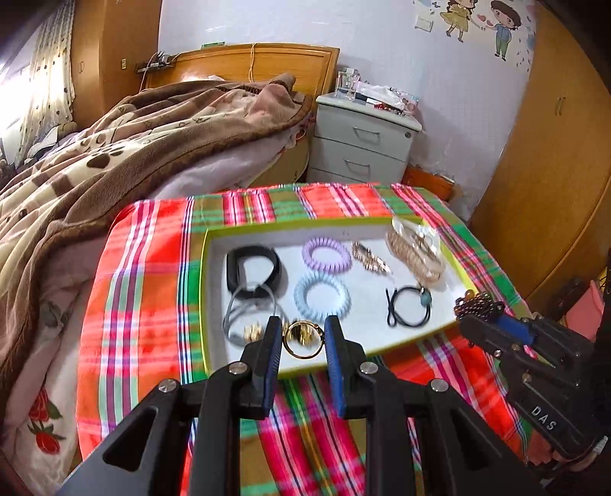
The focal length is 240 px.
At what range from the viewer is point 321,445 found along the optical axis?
0.134m

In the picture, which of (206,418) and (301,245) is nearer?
(206,418)

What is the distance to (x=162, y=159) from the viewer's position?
39.3 cm

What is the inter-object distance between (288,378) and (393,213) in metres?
0.288

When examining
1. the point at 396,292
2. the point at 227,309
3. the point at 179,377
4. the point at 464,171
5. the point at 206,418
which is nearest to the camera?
the point at 206,418

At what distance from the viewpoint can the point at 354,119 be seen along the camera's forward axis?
2.404ft

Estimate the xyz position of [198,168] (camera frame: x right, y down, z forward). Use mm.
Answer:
(-218, -198, 434)

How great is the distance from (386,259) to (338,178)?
0.731 meters

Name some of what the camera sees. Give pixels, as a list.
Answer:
- gold ring [303,339]

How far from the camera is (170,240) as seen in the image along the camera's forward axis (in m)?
0.242

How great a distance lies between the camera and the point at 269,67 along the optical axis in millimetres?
947

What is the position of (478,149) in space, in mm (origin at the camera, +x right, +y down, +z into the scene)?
(993, -638, 933)

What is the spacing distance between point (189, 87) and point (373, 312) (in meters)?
1.358

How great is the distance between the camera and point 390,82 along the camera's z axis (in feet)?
2.964

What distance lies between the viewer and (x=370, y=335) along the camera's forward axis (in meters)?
0.201

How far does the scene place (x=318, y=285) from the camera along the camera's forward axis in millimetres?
233

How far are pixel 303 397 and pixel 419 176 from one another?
1.153 m

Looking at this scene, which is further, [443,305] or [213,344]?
[443,305]
